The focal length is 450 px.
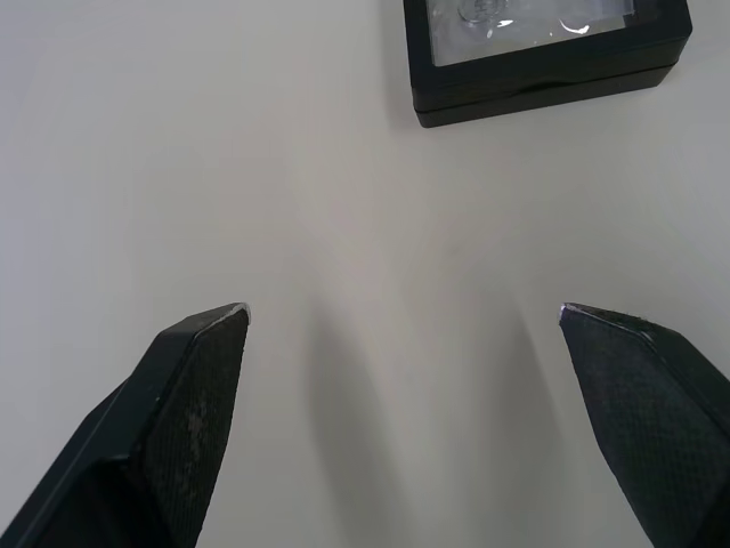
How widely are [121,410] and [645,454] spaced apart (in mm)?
78

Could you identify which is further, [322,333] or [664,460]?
[322,333]

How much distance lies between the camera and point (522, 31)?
0.131 meters

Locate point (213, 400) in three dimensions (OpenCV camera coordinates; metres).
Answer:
(-0.026, 0.022, 0.077)

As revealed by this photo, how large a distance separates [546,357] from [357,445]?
0.055m

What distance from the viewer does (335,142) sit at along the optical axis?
0.478 feet

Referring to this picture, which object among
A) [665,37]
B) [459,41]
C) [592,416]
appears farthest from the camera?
[459,41]

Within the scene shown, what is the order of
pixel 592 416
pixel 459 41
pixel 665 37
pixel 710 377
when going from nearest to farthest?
pixel 710 377
pixel 592 416
pixel 665 37
pixel 459 41

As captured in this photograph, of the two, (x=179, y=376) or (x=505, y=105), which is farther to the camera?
(x=505, y=105)

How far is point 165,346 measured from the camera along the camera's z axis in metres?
0.071

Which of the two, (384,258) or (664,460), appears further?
(384,258)

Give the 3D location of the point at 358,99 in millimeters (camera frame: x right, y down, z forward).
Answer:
(-2, -56, 147)

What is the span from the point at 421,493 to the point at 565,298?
0.063 m

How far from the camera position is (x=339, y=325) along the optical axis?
0.131 metres

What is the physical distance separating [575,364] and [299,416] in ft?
0.245

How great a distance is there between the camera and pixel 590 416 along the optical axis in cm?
8.7

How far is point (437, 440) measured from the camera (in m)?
0.118

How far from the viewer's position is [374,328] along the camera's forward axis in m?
0.129

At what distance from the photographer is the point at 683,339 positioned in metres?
0.071

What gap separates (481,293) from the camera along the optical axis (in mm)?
123

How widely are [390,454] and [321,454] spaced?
0.063ft

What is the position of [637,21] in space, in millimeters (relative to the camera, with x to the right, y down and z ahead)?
(67, -62, 111)

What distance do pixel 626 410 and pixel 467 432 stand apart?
0.159ft
